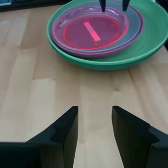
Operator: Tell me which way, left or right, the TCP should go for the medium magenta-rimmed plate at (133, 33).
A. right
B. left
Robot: A
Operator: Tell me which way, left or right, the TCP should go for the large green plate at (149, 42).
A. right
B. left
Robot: A
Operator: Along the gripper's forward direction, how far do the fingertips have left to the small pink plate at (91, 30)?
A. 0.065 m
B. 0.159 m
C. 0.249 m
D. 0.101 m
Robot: C
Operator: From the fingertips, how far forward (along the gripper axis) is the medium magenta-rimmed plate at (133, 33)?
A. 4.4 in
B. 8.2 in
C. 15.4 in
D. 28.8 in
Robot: B
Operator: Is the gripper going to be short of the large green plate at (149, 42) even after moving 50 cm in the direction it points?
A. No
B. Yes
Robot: A
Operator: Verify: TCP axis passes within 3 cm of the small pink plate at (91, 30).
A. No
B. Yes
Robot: A
